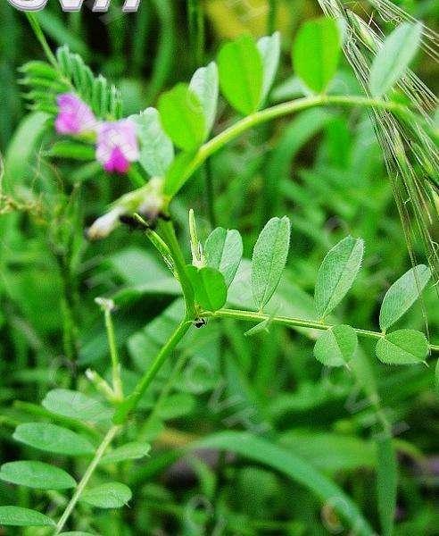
What's the as-the-crow-flies distance from the surface at [318, 69] to the green stem located at [266, 118]? Give it in meters.
=> 0.015 metres
Camera distance of the green stem located at [266, 118]? Give it in meters.
=> 0.249 metres
In three-dimensional space, how far apart are the pink flower located at [117, 146] and the pointed leaflet located at [269, 259]? Give it in meters.
=> 0.051 metres
Tell me the distance from the camera to the pointed leaflet located at [269, 259]. Give it in meters.
=> 0.288 metres
Now determine: the pink flower located at [117, 146] or the surface at [252, 444], which is farther from the camera?
=> The surface at [252, 444]
